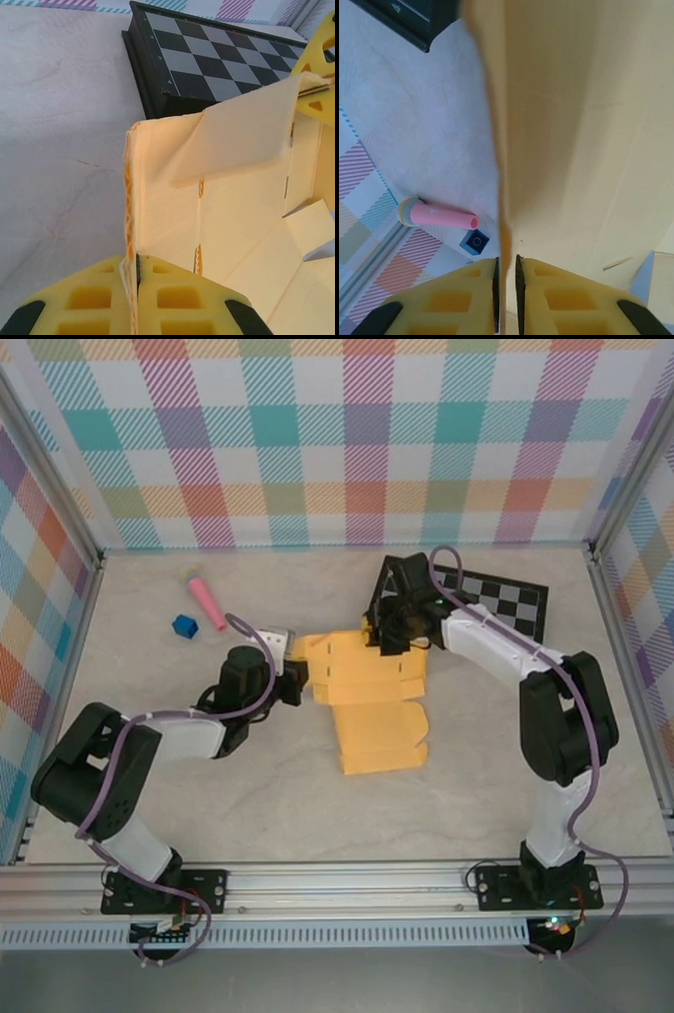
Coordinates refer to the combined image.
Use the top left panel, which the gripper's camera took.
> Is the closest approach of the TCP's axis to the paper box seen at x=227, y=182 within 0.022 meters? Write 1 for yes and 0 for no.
0
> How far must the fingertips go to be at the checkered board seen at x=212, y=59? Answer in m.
Roughly 0.296 meters
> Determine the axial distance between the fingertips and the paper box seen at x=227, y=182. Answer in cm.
Roughly 6.2 centimeters
